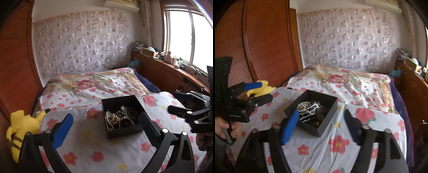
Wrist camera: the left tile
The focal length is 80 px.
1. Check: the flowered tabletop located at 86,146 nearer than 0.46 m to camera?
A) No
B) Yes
B) Yes
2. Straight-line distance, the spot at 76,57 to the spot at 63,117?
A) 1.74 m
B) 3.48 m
A) 1.74 m
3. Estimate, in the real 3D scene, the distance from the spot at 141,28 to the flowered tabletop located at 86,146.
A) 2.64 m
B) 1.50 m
A) 2.64 m
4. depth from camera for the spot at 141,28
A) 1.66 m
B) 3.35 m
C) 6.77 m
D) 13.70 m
A) 1.66 m
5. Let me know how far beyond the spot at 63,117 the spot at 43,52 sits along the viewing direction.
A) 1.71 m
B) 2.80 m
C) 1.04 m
C) 1.04 m
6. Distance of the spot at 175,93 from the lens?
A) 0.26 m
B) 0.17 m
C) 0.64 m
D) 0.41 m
B) 0.17 m
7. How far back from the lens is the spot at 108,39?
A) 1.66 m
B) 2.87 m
A) 1.66 m
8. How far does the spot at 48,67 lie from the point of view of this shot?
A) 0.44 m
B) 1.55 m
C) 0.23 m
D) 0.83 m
B) 1.55 m
